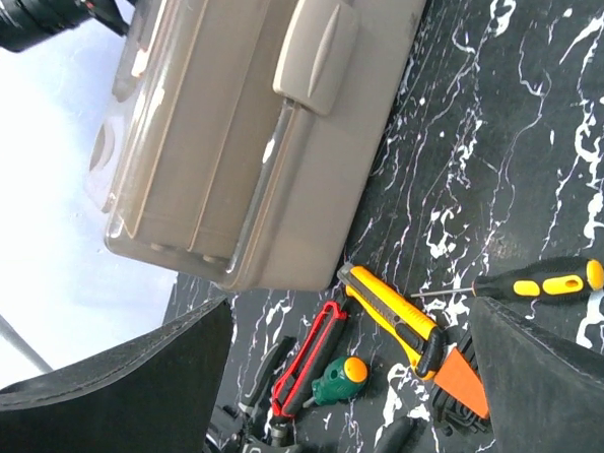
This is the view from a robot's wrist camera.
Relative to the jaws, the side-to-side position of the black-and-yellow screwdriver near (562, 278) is 12.3 centimetres to the right.
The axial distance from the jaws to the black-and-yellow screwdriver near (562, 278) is 6.7 centimetres.
